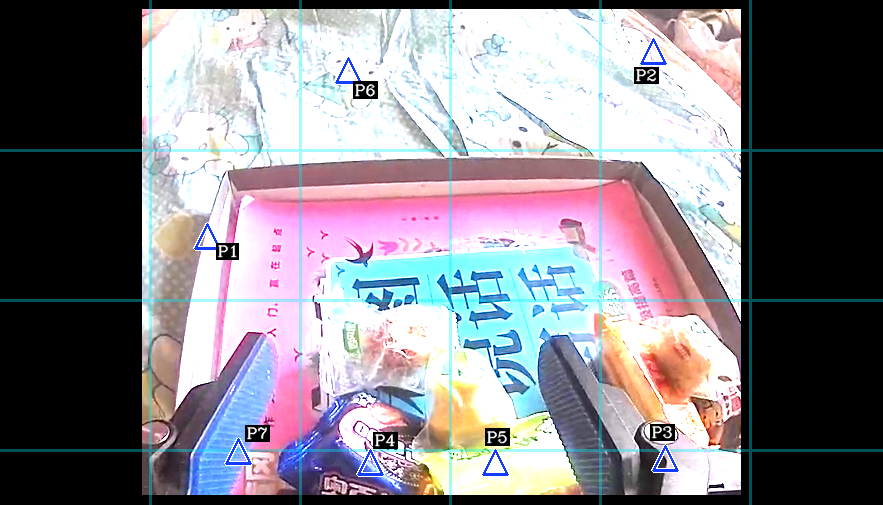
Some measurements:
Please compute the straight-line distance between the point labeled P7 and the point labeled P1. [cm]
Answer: 17.7
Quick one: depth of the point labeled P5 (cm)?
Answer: 15.3
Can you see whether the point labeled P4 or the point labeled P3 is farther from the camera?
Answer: point labeled P4
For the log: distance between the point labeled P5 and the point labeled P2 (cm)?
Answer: 67.3
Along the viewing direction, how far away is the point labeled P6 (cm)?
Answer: 41.4
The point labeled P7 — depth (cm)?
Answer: 8.6
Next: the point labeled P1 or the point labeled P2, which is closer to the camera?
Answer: point labeled P1
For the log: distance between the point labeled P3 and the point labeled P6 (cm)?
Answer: 42.6
